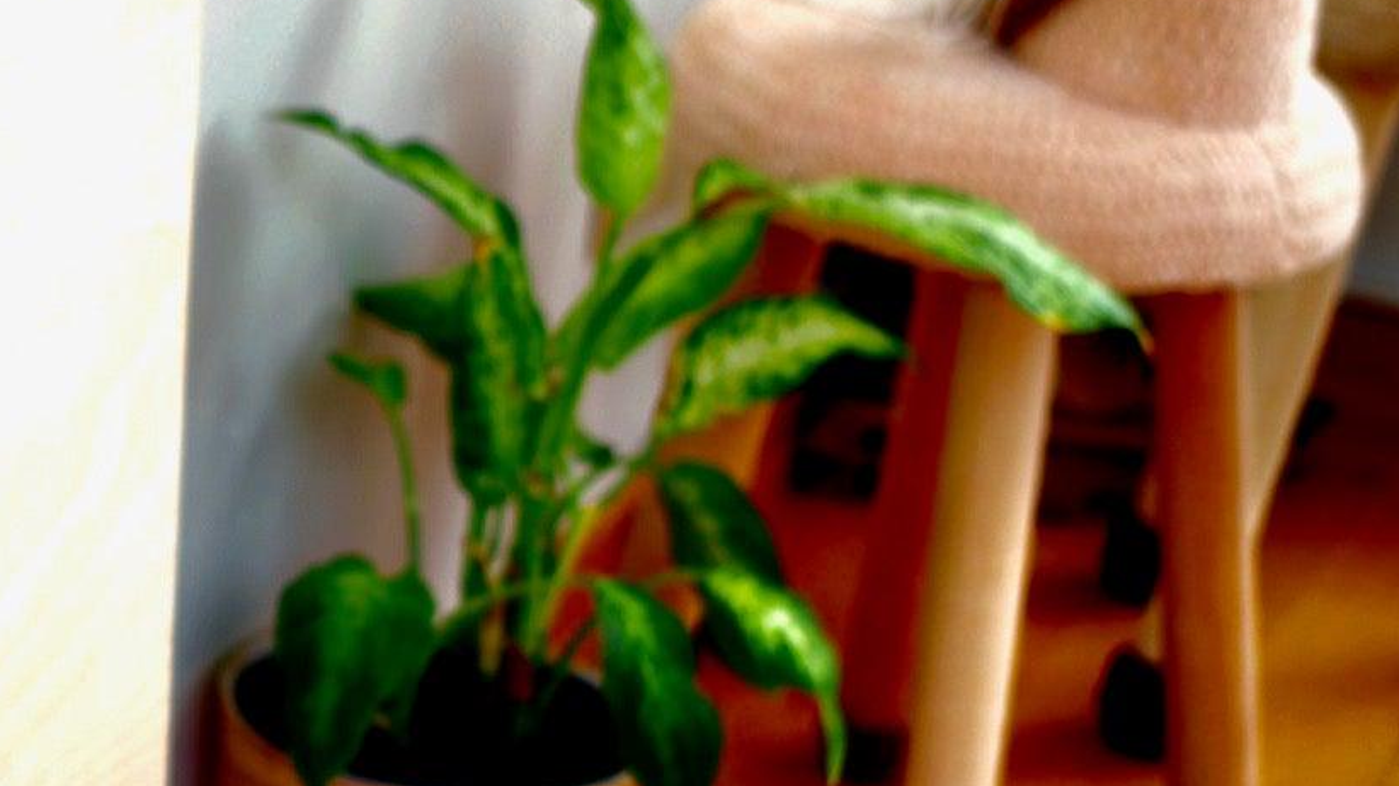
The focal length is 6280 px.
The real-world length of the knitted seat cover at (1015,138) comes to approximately 0.26 m.
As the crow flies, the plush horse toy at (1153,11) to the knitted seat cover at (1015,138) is 0.07 m.
